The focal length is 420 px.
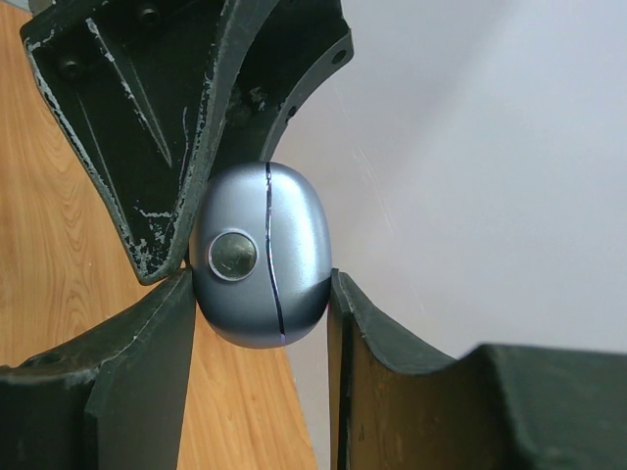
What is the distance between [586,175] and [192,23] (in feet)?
1.627

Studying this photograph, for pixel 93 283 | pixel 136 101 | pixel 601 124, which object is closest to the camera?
pixel 136 101

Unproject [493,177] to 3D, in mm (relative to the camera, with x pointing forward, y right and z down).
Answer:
(540, 220, -71)

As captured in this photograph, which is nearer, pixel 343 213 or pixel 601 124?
pixel 601 124

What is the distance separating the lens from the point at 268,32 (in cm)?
16.4

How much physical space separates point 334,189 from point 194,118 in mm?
540

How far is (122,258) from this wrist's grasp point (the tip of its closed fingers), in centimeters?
41.1

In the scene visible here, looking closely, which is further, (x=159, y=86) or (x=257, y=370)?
(x=257, y=370)

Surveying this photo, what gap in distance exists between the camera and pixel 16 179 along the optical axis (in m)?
0.427

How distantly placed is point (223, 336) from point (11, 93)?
503 mm

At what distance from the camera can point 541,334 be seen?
0.499 meters

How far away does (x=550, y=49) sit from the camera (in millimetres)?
520

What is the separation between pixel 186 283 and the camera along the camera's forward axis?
129 mm

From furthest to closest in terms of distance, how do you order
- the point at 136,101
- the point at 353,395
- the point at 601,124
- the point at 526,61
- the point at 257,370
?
the point at 257,370 → the point at 526,61 → the point at 601,124 → the point at 136,101 → the point at 353,395

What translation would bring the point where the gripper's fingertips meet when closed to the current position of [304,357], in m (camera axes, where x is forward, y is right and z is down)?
(0.513, 0.005, 0.175)

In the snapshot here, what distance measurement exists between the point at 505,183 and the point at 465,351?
21.0 centimetres

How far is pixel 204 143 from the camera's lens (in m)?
0.122

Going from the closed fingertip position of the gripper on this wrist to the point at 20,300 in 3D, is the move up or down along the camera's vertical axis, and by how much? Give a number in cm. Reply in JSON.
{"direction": "down", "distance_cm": 4.7}

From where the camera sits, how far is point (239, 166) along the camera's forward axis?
14.0 cm

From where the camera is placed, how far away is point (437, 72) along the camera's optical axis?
1.926 feet

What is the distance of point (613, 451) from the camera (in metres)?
0.031

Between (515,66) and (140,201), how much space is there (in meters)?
0.547

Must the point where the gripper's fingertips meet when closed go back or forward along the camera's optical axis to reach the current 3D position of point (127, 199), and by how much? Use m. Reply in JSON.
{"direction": "back", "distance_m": 0.023}

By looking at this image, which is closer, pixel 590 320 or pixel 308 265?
pixel 308 265

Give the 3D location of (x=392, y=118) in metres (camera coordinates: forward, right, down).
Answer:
(0.617, 0.112, -0.167)

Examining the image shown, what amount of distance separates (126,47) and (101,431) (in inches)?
4.47

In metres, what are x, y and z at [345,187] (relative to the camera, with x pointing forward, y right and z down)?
(0.649, 0.047, -0.072)
